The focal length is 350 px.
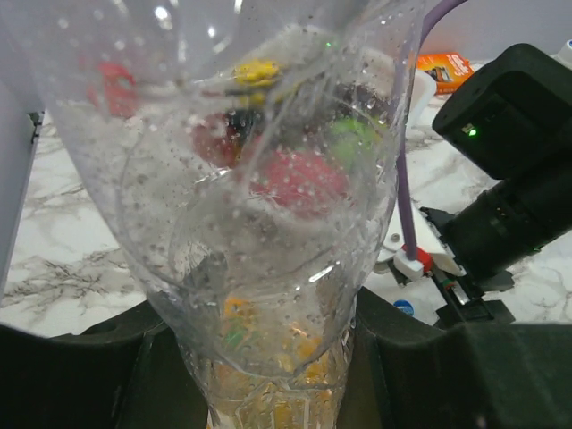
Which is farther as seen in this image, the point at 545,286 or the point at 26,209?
the point at 26,209

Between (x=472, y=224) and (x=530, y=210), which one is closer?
(x=530, y=210)

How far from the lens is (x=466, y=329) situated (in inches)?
1.38

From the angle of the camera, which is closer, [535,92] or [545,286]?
[535,92]

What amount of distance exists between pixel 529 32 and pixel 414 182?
49.8 centimetres

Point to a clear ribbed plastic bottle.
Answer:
[259,179]

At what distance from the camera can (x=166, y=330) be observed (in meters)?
0.076

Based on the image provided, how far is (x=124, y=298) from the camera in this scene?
1.351 ft

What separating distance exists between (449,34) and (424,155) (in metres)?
0.301

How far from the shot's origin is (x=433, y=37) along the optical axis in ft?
2.252

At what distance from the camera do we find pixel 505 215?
253 millimetres

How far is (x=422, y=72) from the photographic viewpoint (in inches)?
20.69

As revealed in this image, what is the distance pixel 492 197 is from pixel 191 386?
25.6 centimetres

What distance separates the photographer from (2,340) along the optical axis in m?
0.037

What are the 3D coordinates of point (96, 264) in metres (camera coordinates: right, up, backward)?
(-0.241, -0.057, -0.435)

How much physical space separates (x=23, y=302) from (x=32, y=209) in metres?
0.139

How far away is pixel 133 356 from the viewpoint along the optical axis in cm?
5.9

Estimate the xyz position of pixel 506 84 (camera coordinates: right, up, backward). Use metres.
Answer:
(0.130, 0.080, -0.207)
